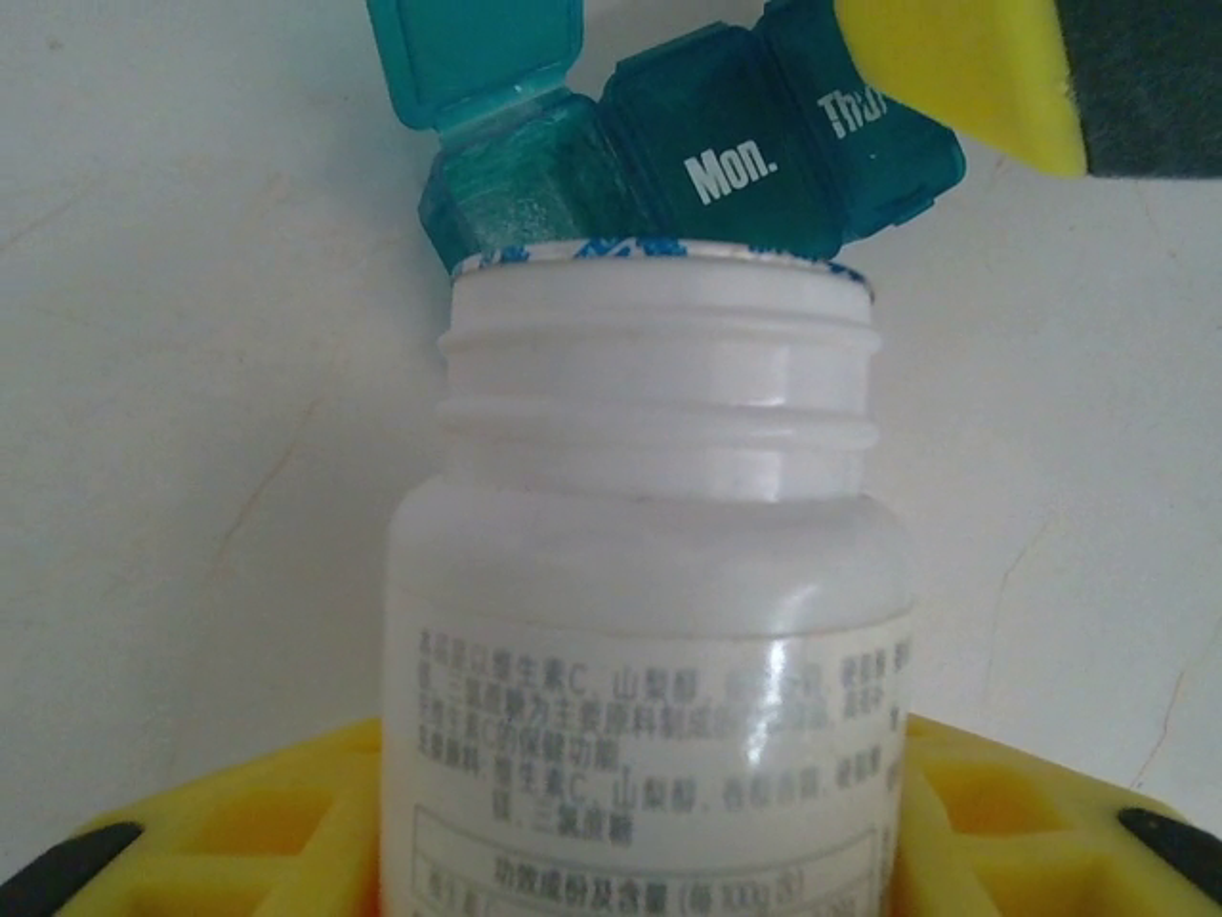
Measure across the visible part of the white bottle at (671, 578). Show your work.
Actual size ≈ 4.2 cm
Opposite edges: (390, 578), (907, 578)
Size in pixels = 907 - 390 = 517 px
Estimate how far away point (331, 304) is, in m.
0.113
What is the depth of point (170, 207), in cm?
10.5
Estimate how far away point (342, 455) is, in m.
0.113
